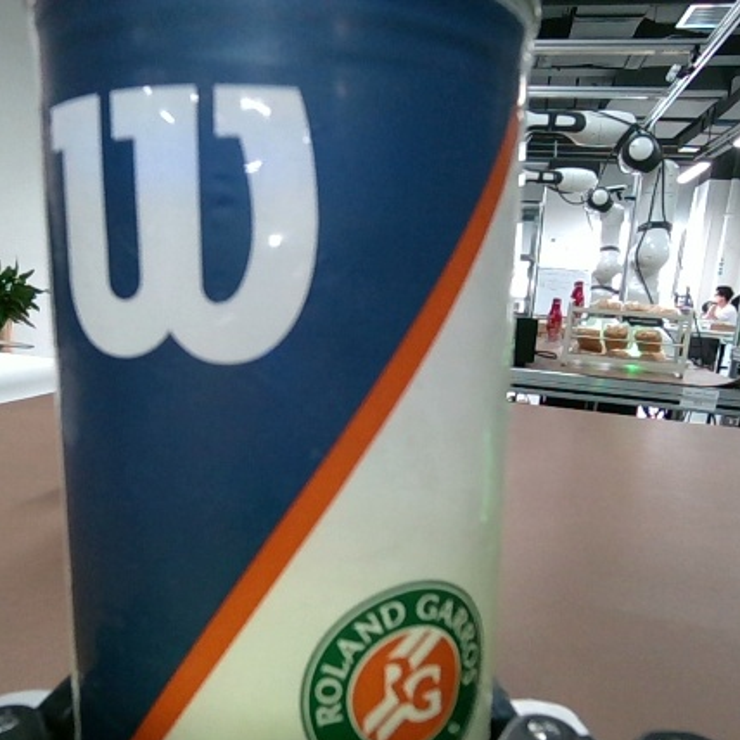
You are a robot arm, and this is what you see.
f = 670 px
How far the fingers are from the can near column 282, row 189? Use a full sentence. Right now, the can is 128 millimetres from the gripper tips.
